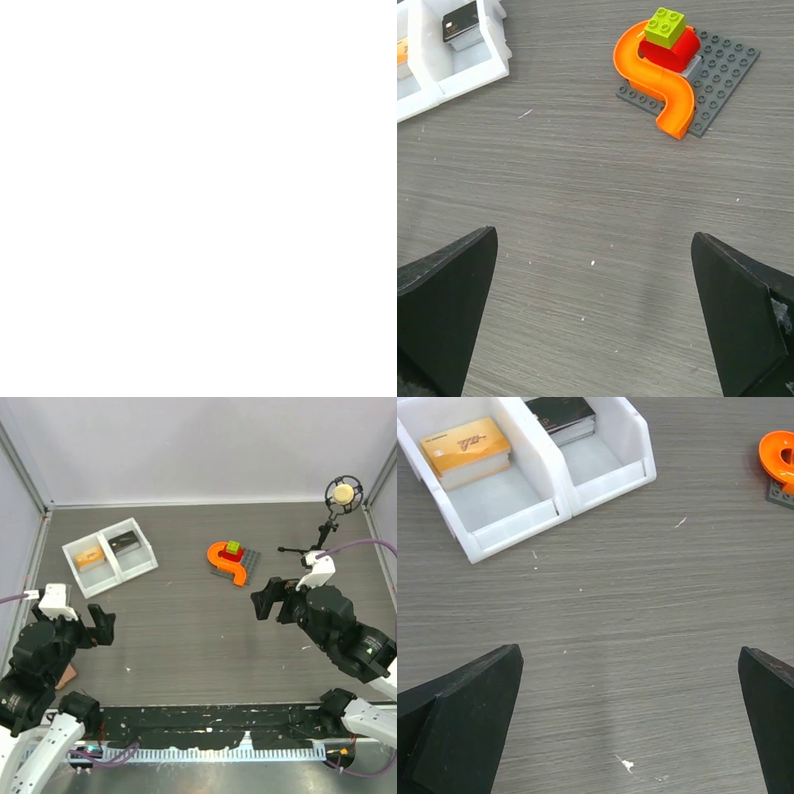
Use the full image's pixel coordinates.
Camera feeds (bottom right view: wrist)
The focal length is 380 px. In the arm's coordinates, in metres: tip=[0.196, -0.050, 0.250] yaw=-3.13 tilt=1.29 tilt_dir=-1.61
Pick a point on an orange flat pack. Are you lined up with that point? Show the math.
Orange flat pack: pixel (465, 448)
Spot straight below the gripper: (589, 723)
Error right in the image ≈ -0.158 m
Error up in the image ≈ 0.294 m
Image right, in the arm's axes = (cos(yaw), sin(yaw)) = (cos(-3.13), sin(-3.13)) = (-1.000, -0.012)
Image up, in the arm's axes = (-sin(yaw), cos(yaw)) = (0.012, -1.000)
Move = error right · image right + error up · image up = -0.158 · (-1.000, -0.012) + 0.294 · (0.012, -1.000) = (0.162, -0.292) m
New position = tip + move = (0.196, -0.050) + (0.162, -0.292) = (0.358, -0.342) m
Distance to move = √(0.162² + (-0.292)²) = 0.334 m
Lined up (within 0.02 m)? 0.334 ≥ 0.02, so no
